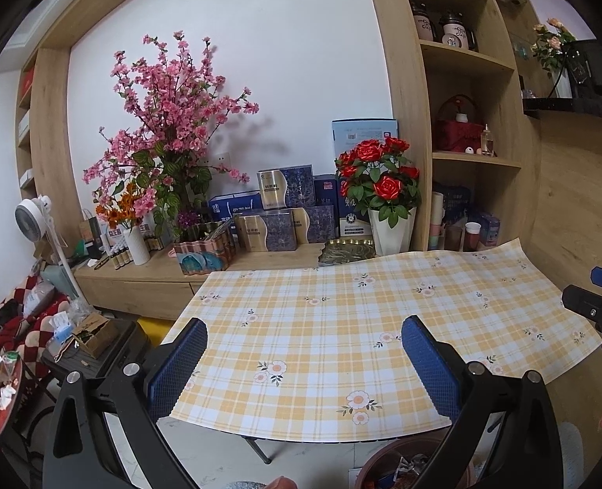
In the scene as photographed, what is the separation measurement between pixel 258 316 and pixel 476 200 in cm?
110.2

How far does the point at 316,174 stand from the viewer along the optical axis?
1.062 metres

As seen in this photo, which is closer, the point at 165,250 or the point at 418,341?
the point at 418,341

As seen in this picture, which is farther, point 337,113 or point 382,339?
point 337,113

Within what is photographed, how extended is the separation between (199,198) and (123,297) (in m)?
0.690

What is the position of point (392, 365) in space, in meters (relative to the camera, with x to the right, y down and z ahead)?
(0.178, 0.235, 0.403)

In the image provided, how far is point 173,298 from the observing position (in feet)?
3.115

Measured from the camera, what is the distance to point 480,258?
0.693 metres

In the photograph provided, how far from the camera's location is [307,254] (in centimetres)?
95.6

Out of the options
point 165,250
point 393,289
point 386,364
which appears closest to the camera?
point 386,364

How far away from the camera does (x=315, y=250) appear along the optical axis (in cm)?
97.2

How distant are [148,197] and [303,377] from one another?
29.92 inches

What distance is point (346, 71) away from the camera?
84.6 cm

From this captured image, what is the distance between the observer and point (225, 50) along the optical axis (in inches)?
32.92

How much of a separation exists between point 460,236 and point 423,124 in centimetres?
45.8

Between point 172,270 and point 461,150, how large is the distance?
52.54 inches

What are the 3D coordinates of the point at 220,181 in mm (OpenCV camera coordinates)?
(-398, -313, 1126)

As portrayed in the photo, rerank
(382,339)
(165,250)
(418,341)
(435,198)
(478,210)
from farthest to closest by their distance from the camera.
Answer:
(165,250) → (478,210) → (435,198) → (382,339) → (418,341)

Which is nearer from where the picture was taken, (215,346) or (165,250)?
(215,346)

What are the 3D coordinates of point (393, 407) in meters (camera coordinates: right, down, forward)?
(0.157, 0.276, 0.318)

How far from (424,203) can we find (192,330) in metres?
0.775

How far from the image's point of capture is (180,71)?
0.693 metres

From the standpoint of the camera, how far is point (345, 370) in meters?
0.413
